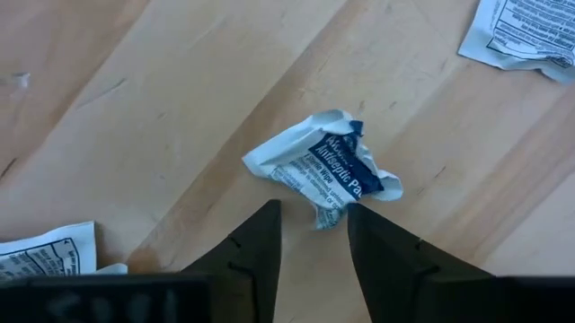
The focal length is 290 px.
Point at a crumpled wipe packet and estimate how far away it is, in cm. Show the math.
Location: (325, 168)
Opposite edges: (293, 126), (343, 206)
Apparent size = sqrt((343 - 293)**2 + (206 - 126)**2) = 94 px
Actual size ~ 3.5 cm
Depth = focal length * actual size / apparent size = 290 * 3.5 / 94 = 10.8 cm
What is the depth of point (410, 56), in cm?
10.2
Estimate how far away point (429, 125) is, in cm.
11.1
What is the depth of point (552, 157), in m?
0.126
